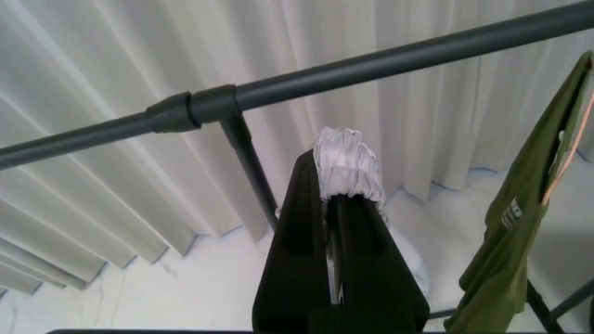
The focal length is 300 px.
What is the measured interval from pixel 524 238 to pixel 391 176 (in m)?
1.052

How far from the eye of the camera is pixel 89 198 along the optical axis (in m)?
1.140

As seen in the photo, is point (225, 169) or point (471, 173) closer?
point (225, 169)

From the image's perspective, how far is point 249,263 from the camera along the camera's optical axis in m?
1.375

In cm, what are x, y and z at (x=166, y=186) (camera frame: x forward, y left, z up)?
(121.6, 52.6, -7.1)

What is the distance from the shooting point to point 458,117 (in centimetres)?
113.4

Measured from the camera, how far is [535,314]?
1016 mm

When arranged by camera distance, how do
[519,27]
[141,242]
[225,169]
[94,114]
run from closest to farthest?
[519,27] → [94,114] → [225,169] → [141,242]

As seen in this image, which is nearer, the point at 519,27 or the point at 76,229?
the point at 519,27

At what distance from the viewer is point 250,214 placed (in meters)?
1.365

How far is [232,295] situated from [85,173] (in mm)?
752

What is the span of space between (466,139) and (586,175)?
0.644 m

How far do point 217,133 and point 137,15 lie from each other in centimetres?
42.4

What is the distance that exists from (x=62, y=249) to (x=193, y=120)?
1462 mm

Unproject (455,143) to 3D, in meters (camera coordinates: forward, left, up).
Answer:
(1.225, -0.654, 0.104)

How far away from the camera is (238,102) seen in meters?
0.272

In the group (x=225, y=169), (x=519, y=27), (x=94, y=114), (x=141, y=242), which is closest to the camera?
(x=519, y=27)

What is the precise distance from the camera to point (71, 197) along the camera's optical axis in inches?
43.35

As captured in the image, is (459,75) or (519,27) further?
(459,75)

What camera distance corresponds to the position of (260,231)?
1.445 meters

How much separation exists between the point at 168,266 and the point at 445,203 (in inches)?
53.15

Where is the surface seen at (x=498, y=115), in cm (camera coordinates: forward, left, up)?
(121.4, -83.0, 21.7)

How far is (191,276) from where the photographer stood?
1.388 meters
